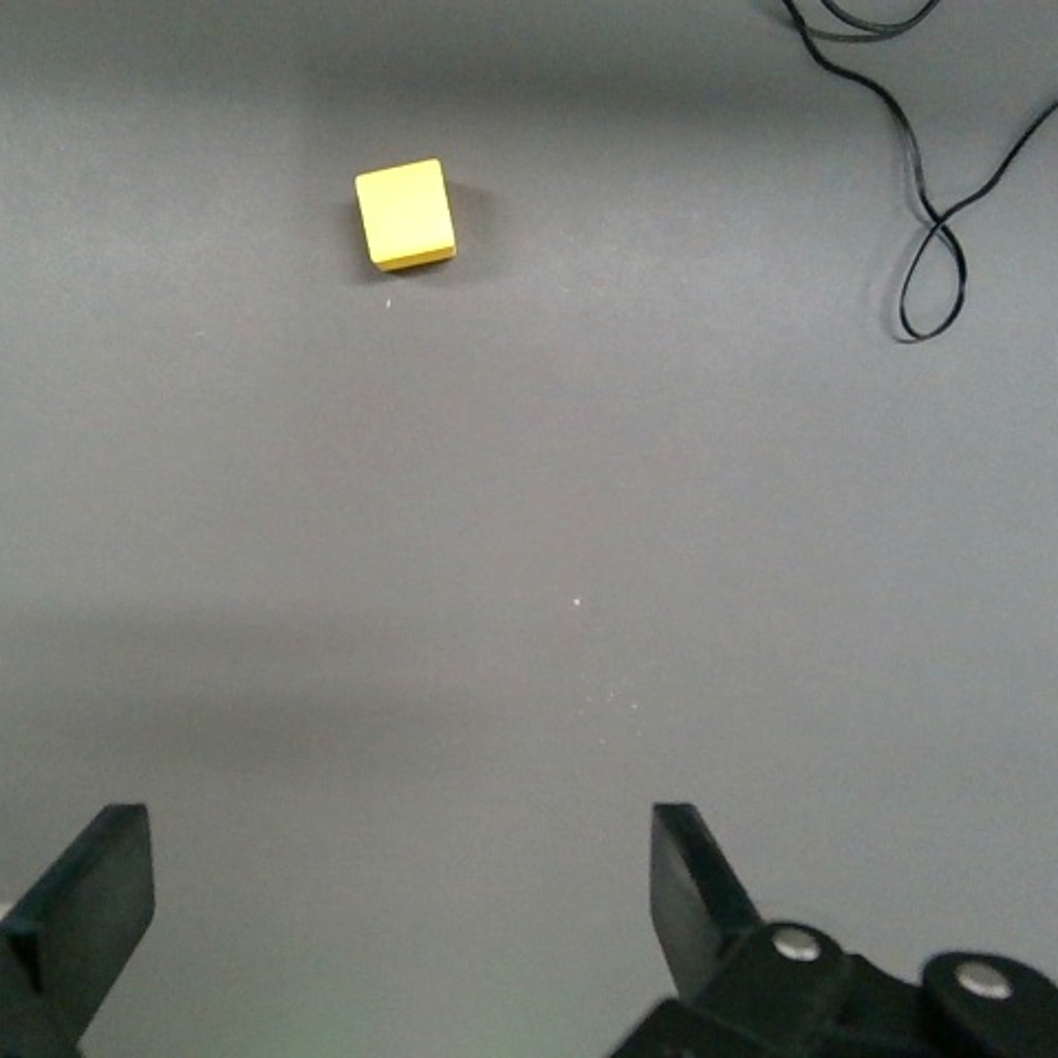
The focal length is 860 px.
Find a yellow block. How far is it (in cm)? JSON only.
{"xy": [402, 199], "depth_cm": 49.7}
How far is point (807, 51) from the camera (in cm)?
52.1
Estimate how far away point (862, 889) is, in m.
0.612
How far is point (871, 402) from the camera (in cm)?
55.5
